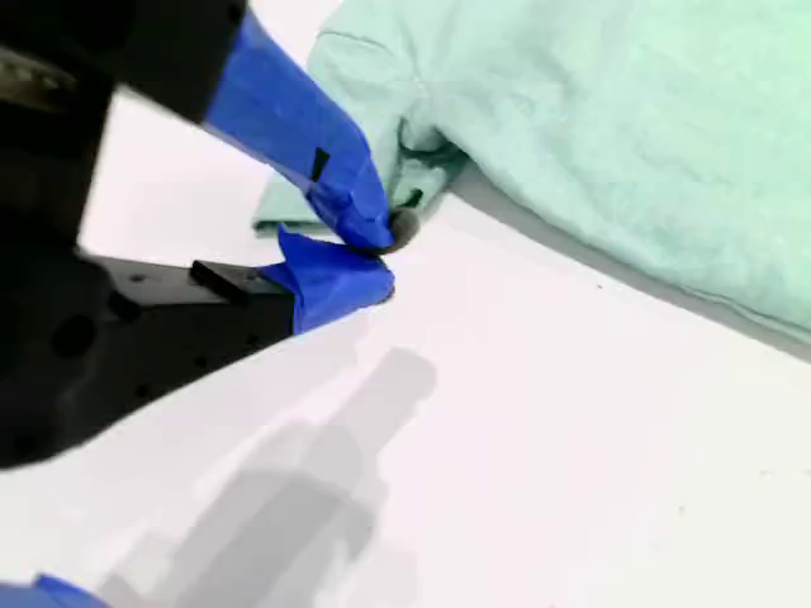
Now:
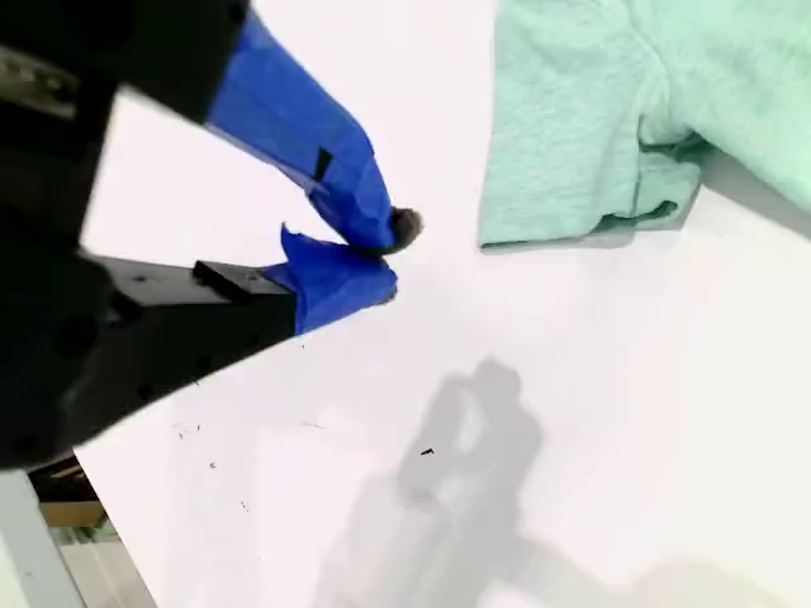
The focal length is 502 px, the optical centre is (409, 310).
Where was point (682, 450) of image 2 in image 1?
[411, 316]
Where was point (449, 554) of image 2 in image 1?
[199, 406]
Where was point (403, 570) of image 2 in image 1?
[151, 423]
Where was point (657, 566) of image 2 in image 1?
[367, 407]
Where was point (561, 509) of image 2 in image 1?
[307, 365]
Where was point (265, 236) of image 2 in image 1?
[127, 125]
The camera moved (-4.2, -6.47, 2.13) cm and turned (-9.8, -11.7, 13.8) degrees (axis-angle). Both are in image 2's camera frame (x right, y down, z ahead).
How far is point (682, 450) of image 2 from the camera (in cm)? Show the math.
In image 1: (411, 316)
Lens distortion: small
Corrected for the turn = (411, 316) rotated by (9.8, 11.7, -13.8) degrees = (506, 216)
Parallax in y = 216 − 450 = -234 px
Pixels from centre = 216 − 310 = -94 px
Depth = (focal length × move down − pixels from centre × move ahead) / parallax = (502 × (-6.47) − (-94) × 2.13) / (-234) = (-3247.94 − (-200.22)) / (-234) = -3047.72 / (-234) = 13.0 cm
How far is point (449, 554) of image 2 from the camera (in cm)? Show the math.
In image 1: (199, 406)
Lens distortion: small
Corrected for the turn = (199, 406) rotated by (9.8, 11.7, -13.8) degrees = (330, 348)
Parallax in y = 348 − 554 = -206 px
Pixels from centre = 348 − 310 = 38 px
Depth = (focal length × move down − pixels from centre × move ahead) / parallax = (502 × (-6.47) − 38 × 2.13) / (-206) = (-3247.94 − 80.94) / (-206) = -3328.88 / (-206) = 16.2 cm
